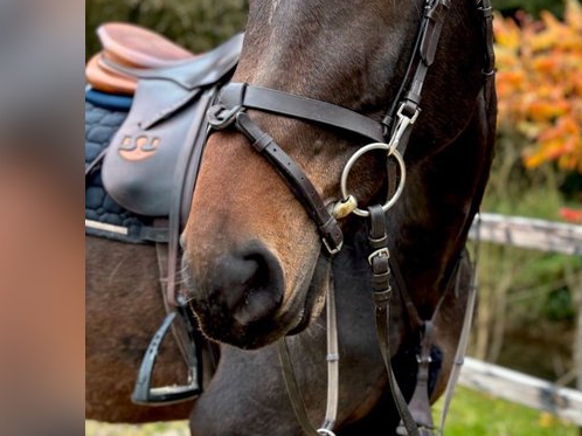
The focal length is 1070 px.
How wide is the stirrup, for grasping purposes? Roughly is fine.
I'd estimate 0.1 metres.
